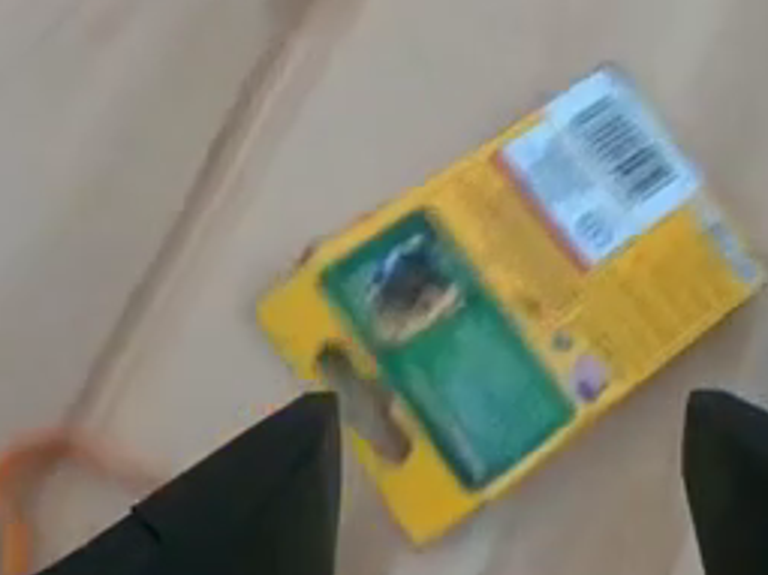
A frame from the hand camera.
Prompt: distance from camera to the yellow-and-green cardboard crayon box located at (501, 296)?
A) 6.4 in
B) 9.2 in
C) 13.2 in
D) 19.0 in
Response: B)

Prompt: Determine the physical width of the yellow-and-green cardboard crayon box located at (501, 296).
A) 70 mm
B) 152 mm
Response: A)

